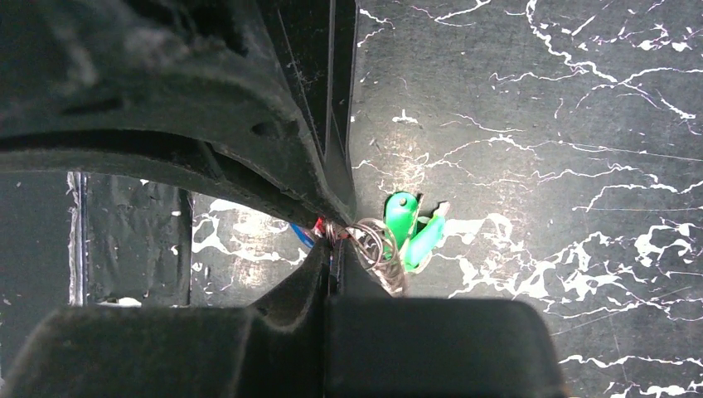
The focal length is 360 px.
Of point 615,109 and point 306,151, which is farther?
point 615,109

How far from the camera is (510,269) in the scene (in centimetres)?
25.1

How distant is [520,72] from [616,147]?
3.34 inches

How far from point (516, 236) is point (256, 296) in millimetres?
184

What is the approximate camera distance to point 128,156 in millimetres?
66

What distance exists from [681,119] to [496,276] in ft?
0.53

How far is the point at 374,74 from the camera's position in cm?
22.6

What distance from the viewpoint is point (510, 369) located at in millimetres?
30

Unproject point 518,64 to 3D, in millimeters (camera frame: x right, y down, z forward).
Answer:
(106, -89, 228)

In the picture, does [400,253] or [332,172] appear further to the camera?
[400,253]

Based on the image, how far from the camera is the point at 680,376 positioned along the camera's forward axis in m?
0.27

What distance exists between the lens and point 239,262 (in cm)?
24.3

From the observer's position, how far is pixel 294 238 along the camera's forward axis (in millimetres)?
241

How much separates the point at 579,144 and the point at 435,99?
0.336ft

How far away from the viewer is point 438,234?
9.44 inches

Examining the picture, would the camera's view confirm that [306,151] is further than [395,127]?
No

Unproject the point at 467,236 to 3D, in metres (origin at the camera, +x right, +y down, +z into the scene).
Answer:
(0.079, 0.023, 0.246)
